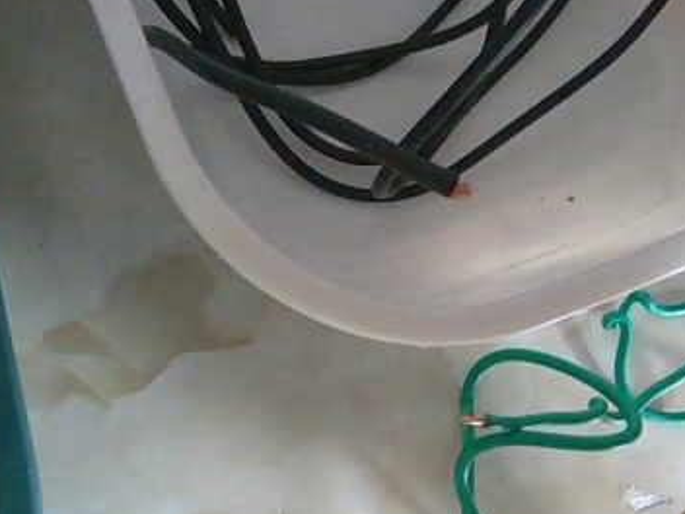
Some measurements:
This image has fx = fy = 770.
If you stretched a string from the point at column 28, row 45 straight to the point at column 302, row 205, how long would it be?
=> 74 millimeters
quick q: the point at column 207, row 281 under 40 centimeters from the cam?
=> yes
